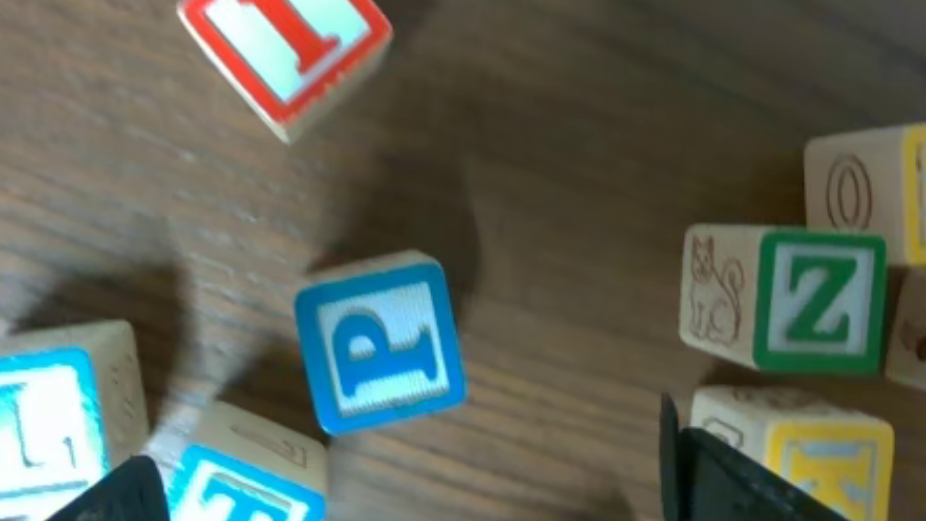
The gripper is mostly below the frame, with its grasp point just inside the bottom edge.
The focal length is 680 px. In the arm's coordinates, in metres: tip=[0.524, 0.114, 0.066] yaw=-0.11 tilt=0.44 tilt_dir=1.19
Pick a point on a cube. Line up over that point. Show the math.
Cube: at (782, 286)
Where the gripper would land: (375, 432)
Gap right in the picture: about 0.084 m
Gap up in the picture: about 0.029 m
Picture right, in the arm's axes = (cos(yaw), sin(yaw)) = (cos(-0.11), sin(-0.11)) = (0.994, -0.110)
Picture up, in the arm's axes = (-sin(yaw), cos(yaw)) = (0.110, 0.994)
Move = gap right * picture right + gap up * picture up = 0.084 * (0.994, -0.110) + 0.029 * (0.110, 0.994) = (0.087, 0.020) m
Target = tip + move = (0.524, 0.114) + (0.087, 0.020) = (0.611, 0.134) m
Length of the move = sqrt(0.087^2 + 0.020^2) = 0.089 m
Lined up already (within 0.02 m)? 0.089 >= 0.02, so no
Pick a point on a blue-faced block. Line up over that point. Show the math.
Blue-faced block: at (372, 309)
Where the gripper would land: (375, 432)
Gap right in the picture: about -0.001 m
Gap up in the picture: about 0.024 m
Picture right, in the arm's axes = (cos(yaw), sin(yaw)) = (cos(-0.11), sin(-0.11)) = (0.994, -0.110)
Picture up, in the arm's axes = (-sin(yaw), cos(yaw)) = (0.110, 0.994)
Move = gap right * picture right + gap up * picture up = -0.001 * (0.994, -0.110) + 0.024 * (0.110, 0.994) = (0.002, 0.024) m
Target = tip + move = (0.524, 0.114) + (0.002, 0.024) = (0.526, 0.138) m
Length of the move = sqrt(0.002^2 + 0.024^2) = 0.024 m
Lined up already (within 0.02 m)? 0.024 >= 0.02, so no
